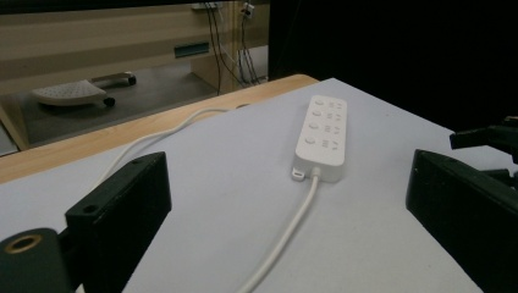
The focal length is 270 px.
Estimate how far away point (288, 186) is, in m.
0.355
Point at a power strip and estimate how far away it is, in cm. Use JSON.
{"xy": [320, 144], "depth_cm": 38.1}
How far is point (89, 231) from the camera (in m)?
0.060
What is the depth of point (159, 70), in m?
2.178
